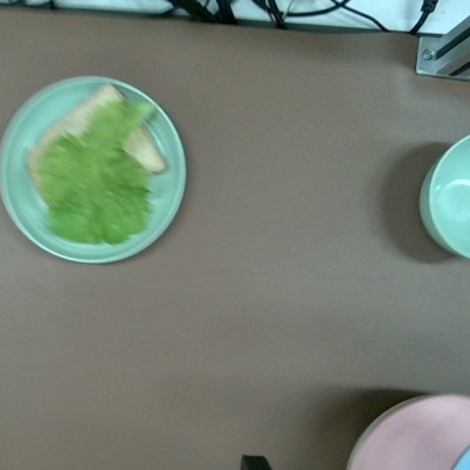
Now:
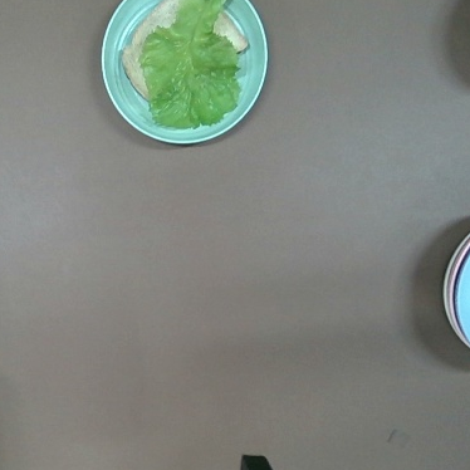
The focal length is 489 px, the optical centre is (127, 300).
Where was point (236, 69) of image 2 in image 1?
[148, 192]
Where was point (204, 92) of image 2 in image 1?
[108, 209]
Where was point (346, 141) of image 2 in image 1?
[261, 287]
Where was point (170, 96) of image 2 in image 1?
[70, 207]
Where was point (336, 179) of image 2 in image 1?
[245, 326]
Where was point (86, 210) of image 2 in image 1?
out of view
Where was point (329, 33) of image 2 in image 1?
[258, 169]
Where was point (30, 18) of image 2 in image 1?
out of view
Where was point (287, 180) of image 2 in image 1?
[190, 318]
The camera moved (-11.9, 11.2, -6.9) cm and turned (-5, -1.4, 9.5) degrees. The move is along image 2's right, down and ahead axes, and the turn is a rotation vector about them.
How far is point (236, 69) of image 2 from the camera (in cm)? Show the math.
In image 1: (148, 192)
Lens distortion: small
With the camera's turn undone = (148, 192) rotated by (5, 1.4, -9.5) degrees = (138, 143)
Disparity in x = 138 - 236 = -98 px
Pixels from centre = 138 - 127 = 11 px
Depth = (focal length * move right - pixels from centre * move ahead) / disparity = (489 * (-11.9) - 11 * (-6.9)) / (-98) = (-5819.1 - (-75.9)) / (-98) = -5743.2 / (-98) = 58.6 cm
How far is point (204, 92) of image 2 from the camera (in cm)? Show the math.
In image 1: (108, 209)
Lens distortion: small
With the camera's turn undone = (108, 209) rotated by (5, 1.4, -9.5) degrees = (101, 168)
Disparity in x = 101 - 204 = -103 px
Pixels from centre = 101 - 127 = -26 px
Depth = (focal length * move right - pixels from centre * move ahead) / disparity = (489 * (-11.9) - (-26) * (-6.9)) / (-103) = (-5819.1 - 179.4) / (-103) = -5998.5 / (-103) = 58.2 cm
